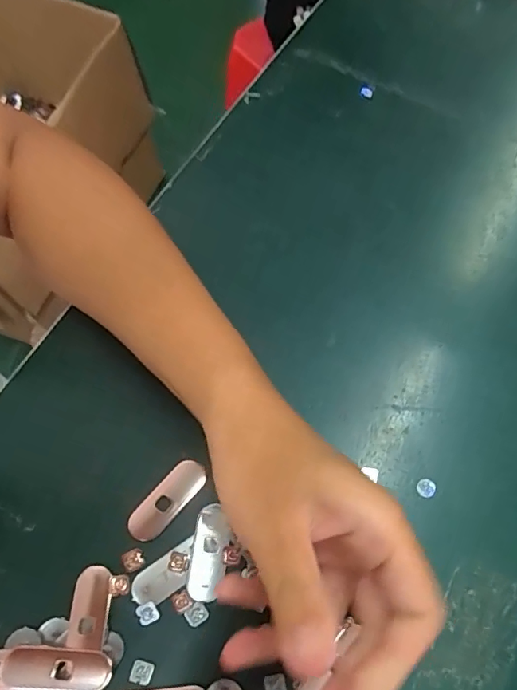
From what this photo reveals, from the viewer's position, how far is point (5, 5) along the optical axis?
1.202m

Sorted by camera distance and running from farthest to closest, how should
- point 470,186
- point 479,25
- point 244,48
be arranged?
point 244,48 → point 479,25 → point 470,186

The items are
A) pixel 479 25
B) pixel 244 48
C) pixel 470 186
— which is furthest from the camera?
pixel 244 48

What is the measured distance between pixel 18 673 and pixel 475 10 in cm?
57.7

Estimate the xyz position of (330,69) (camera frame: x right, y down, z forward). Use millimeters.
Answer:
(60, -201, 418)

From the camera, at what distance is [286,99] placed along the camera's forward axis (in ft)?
1.344

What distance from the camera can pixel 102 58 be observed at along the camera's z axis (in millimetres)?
1185

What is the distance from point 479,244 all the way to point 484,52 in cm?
17.5

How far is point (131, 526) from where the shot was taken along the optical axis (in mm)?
249

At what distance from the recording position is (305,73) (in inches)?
16.42

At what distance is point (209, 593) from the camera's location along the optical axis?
0.230 metres

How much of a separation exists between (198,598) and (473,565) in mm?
145

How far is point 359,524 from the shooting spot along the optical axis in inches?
6.42

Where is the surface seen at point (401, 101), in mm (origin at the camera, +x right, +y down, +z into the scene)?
(113, -174, 401)

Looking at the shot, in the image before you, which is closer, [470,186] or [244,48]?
[470,186]

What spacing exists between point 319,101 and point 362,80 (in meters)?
0.039

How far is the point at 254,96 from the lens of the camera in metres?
0.408

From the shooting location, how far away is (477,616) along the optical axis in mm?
216

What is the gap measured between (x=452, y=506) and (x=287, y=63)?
353 mm

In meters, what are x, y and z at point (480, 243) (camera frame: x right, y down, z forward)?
(0.155, -0.063, 0.336)

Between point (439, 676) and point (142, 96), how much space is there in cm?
124.4
